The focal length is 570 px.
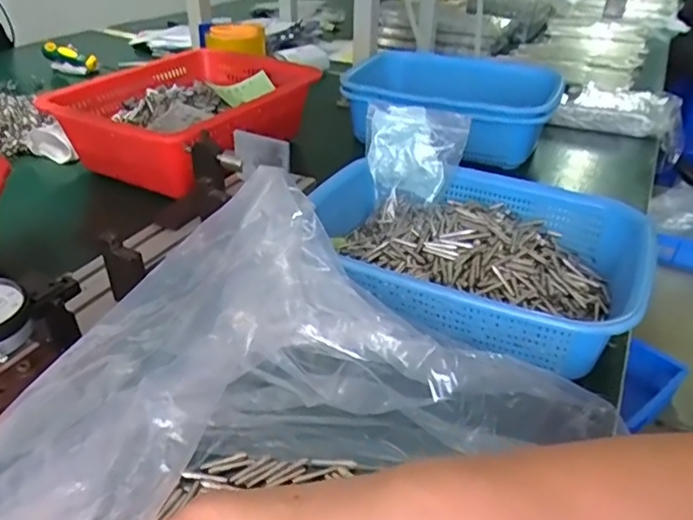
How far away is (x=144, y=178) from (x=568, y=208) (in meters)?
0.455

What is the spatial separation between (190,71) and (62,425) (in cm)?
76.6

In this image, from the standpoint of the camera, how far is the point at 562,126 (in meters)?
0.879

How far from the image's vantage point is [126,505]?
8.21 inches

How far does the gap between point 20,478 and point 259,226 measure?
6.92 inches

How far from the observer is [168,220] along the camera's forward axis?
565 millimetres

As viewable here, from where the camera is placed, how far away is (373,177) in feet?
1.885

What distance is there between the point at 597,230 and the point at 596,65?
2.240ft

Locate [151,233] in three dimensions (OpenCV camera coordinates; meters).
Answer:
(-0.188, -0.026, 0.554)

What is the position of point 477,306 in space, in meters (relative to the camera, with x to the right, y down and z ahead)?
(0.090, 0.032, 0.394)

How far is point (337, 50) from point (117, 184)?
2.630ft

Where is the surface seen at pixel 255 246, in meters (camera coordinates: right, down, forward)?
(-0.054, -0.008, 0.338)

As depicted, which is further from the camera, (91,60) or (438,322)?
(91,60)

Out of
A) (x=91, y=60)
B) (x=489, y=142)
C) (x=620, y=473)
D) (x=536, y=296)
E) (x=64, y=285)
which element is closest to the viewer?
(x=620, y=473)

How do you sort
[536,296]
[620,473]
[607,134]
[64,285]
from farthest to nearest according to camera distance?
[607,134] > [536,296] > [64,285] > [620,473]

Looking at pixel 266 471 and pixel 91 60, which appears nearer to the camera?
pixel 266 471

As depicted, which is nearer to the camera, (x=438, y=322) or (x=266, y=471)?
(x=266, y=471)

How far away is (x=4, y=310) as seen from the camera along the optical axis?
346 millimetres

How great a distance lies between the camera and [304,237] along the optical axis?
368 millimetres

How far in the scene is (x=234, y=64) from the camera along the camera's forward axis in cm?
87.3

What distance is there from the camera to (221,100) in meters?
0.756

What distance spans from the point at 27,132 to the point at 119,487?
71.2 centimetres

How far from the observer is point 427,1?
122.4 cm
